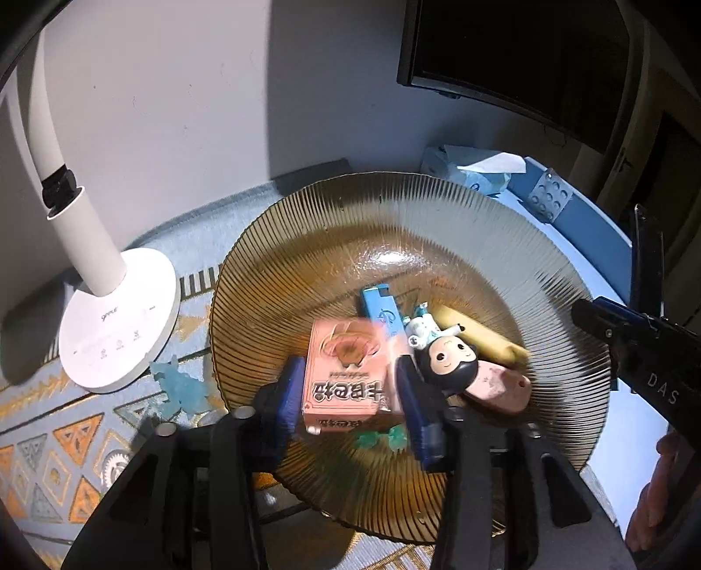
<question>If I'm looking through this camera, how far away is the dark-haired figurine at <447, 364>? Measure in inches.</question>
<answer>6.1 in</answer>
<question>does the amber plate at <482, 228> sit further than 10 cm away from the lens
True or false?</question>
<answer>True</answer>
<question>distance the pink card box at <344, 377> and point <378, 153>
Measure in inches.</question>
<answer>12.7 in</answer>
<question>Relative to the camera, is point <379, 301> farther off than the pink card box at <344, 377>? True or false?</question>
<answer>True</answer>
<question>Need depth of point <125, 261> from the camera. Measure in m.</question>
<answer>0.208 m</answer>
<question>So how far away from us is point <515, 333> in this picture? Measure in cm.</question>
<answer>21.2 cm</answer>
